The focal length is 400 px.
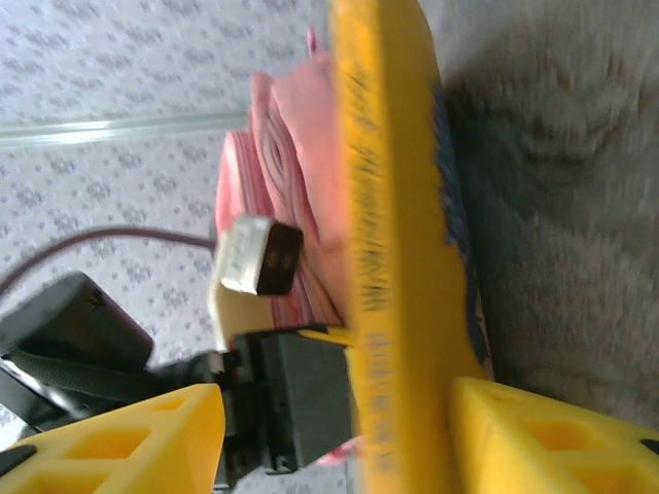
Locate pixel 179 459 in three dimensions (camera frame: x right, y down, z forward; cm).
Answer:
(-2.8, 3.9, 7.3)

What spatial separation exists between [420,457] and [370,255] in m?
0.042

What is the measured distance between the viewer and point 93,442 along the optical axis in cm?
7.0

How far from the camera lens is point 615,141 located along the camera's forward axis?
9.0 cm

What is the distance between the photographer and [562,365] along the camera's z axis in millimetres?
117

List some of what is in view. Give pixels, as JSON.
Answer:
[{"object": "book", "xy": [402, 206]}]

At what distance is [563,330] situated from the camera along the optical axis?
115mm

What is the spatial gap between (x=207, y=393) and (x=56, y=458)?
3.0 cm

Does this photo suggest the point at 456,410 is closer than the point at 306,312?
Yes

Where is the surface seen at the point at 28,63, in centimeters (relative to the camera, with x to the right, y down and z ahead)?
(-45.0, -27.2, 59.1)

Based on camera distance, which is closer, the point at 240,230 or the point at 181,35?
the point at 240,230

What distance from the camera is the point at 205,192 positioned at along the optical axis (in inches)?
32.14

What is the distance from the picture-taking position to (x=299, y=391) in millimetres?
155

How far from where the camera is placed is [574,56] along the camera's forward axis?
9.9 centimetres

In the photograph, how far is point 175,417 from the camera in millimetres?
77

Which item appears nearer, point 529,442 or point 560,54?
point 529,442

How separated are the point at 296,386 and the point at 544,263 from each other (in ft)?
0.323

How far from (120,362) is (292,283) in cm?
9.3
